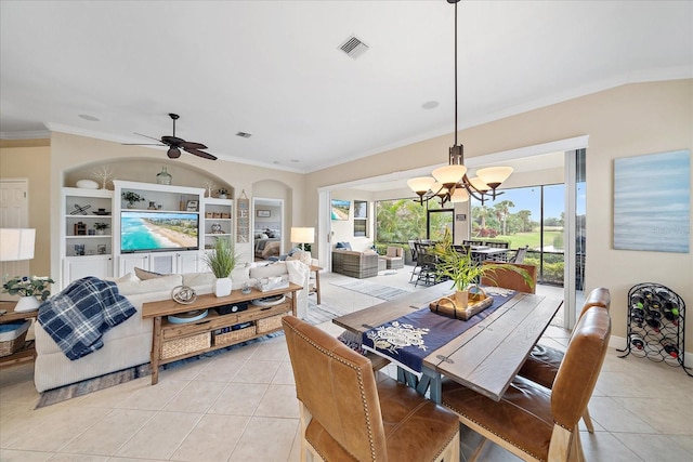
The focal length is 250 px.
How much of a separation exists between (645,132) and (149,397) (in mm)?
5156

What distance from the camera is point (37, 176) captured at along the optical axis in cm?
435

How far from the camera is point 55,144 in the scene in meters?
4.14

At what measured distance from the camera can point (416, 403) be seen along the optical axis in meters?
1.27

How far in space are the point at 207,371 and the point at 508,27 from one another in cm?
395

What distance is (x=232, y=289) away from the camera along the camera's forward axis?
110 inches

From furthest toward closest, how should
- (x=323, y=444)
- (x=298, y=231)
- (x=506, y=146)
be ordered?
(x=298, y=231), (x=506, y=146), (x=323, y=444)

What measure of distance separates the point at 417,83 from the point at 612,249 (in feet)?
9.17

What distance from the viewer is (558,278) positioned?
19.8 ft

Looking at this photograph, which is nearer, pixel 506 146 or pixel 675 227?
pixel 675 227

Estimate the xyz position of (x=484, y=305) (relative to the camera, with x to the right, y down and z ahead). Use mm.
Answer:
(1061, 574, 1938)

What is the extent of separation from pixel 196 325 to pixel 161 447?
3.13 feet

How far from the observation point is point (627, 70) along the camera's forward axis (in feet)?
8.38

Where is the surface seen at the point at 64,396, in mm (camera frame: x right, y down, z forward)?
(-2215, 1301, 1981)

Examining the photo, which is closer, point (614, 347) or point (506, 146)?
point (614, 347)

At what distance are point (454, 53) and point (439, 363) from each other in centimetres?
259

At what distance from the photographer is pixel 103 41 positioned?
2.20 metres

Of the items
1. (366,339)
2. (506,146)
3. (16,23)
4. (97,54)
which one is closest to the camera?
(366,339)

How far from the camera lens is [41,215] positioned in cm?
432

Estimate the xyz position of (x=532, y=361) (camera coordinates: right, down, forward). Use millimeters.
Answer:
(1192, 841, 1620)

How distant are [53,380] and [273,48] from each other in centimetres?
332

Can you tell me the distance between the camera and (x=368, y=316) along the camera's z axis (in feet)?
5.86

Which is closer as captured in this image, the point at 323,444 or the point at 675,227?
the point at 323,444
